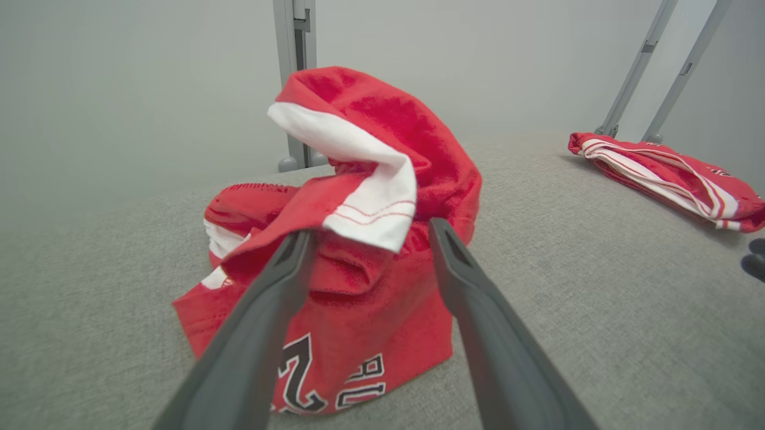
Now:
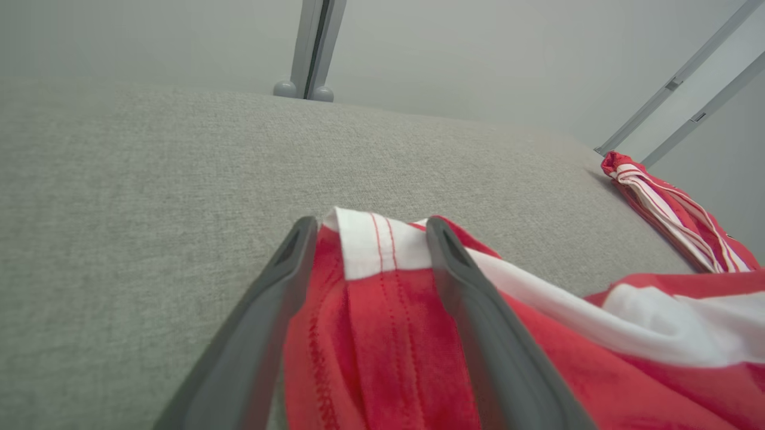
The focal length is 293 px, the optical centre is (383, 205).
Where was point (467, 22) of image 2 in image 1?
[423, 63]
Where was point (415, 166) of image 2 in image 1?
hidden
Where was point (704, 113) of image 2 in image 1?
[691, 63]
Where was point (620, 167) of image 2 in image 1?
[584, 144]
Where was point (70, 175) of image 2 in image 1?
[127, 266]
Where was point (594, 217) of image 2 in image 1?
[558, 196]
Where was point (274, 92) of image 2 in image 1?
[278, 169]
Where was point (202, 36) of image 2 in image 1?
[212, 143]
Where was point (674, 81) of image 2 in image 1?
[648, 43]
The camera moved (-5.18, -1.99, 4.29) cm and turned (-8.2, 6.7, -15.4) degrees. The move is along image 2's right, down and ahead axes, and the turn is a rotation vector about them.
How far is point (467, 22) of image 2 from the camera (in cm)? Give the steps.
In image 1: (423, 63)
Lens distortion: small
With the camera's turn undone = (423, 63) rotated by (8.2, -6.7, 15.4) degrees = (435, 23)
Disparity in x = 435 − 467 = -32 px
Pixels from centre = 435 − 383 = 52 px
Depth = (focal length × move right − pixels from centre × move ahead) ÷ disparity = (293 × (-5.18) − 52 × 4.29) ÷ (-32) = (-1517.74 − 223.08) ÷ (-32) = -1740.82 ÷ (-32) = 54.4 cm
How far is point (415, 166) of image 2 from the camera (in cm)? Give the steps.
In image 1: hidden, so can't triangulate
Estimated depth ≈ 21.8 cm
